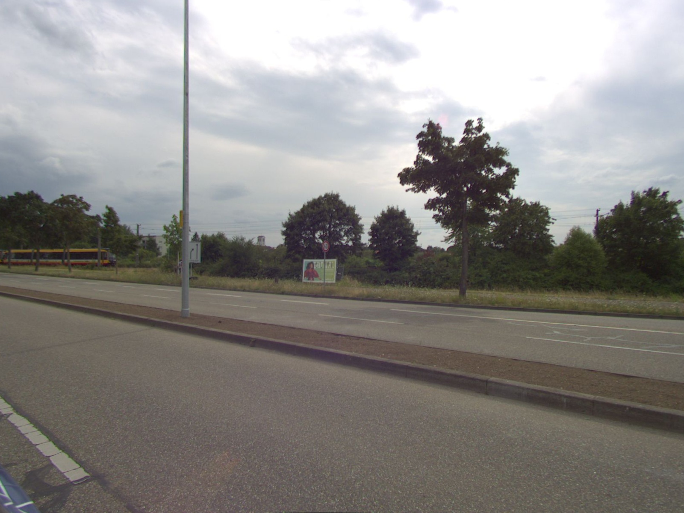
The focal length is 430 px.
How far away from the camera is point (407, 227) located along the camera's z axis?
181 ft

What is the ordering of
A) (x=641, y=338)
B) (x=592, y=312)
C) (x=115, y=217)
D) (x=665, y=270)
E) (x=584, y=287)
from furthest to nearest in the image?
(x=665, y=270) → (x=584, y=287) → (x=115, y=217) → (x=592, y=312) → (x=641, y=338)

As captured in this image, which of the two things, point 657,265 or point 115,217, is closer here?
point 115,217

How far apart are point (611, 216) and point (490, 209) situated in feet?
122

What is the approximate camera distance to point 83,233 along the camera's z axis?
48.7 meters

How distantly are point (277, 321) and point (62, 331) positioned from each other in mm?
5240

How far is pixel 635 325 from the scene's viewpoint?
12880 mm

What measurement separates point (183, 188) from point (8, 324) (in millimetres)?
5989

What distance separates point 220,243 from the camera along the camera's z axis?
199 feet

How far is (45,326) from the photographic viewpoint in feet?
34.3

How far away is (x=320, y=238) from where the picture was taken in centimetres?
5212

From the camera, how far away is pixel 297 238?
52224mm

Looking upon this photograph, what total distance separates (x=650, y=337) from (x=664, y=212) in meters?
46.2

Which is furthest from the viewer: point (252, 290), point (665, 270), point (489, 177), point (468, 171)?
point (665, 270)

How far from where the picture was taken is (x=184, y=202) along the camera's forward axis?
9988 mm

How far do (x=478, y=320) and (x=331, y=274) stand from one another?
742 inches

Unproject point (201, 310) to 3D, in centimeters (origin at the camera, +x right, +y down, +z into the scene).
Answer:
(-511, 189, 1534)

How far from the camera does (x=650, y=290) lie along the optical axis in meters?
45.0

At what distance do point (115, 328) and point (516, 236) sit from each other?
164 ft

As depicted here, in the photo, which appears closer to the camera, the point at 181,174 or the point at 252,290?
the point at 181,174

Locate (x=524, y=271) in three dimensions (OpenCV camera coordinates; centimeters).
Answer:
(2031, 162, 4831)

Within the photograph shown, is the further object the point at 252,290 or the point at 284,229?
the point at 284,229

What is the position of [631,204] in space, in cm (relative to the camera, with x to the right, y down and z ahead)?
(3245, -571, 4894)
